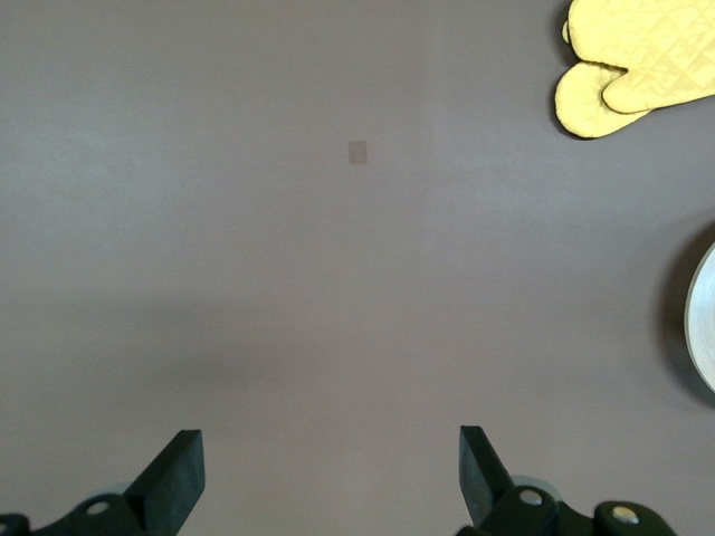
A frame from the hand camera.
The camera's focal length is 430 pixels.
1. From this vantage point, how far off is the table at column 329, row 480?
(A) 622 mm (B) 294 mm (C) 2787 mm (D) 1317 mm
A
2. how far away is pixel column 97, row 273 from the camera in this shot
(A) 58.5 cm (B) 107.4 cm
A
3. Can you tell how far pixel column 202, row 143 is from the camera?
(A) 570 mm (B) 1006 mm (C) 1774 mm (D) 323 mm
A
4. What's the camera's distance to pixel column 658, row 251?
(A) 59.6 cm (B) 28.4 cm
A
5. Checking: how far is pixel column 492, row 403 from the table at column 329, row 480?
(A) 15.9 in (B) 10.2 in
B
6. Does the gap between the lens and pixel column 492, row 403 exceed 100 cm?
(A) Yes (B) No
B
